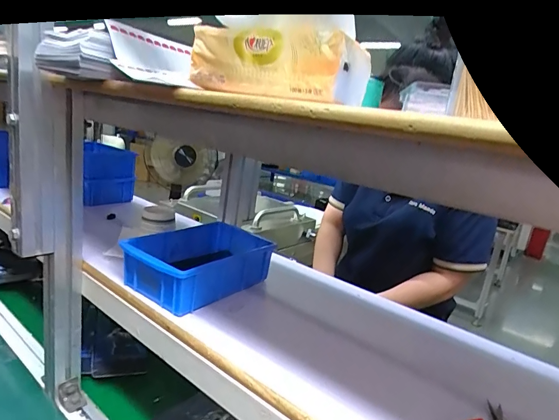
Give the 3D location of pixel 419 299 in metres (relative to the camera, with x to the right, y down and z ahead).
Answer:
(0.304, 0.194, 0.812)

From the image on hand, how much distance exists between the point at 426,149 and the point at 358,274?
724 mm

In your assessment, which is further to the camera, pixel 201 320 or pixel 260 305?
pixel 260 305

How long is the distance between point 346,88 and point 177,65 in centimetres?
28.1

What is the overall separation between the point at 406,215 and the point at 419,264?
118 millimetres

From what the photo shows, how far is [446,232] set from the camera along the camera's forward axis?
2.585 feet

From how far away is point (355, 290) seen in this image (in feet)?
1.952

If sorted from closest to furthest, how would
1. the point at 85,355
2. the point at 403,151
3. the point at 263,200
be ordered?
the point at 403,151 → the point at 85,355 → the point at 263,200

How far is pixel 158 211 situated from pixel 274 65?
1.316 ft

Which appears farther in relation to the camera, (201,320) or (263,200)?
(263,200)

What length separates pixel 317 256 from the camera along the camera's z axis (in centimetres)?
102.8

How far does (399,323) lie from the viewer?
528 millimetres

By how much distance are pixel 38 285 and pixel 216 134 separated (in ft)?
2.328

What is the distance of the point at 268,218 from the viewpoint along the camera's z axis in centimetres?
149.5

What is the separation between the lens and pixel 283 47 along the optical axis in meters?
0.280

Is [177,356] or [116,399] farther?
[116,399]

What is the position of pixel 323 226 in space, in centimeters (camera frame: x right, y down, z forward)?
(11.8, 4.5, 100.9)

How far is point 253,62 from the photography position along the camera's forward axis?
0.950ft

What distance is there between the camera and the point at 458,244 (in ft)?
2.577

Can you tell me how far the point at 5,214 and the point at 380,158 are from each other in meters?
0.821

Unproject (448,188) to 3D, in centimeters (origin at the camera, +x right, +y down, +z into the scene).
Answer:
(11.4, -1.4, 25.2)

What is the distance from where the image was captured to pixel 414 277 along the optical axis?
833mm

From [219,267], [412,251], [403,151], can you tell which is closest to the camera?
[403,151]
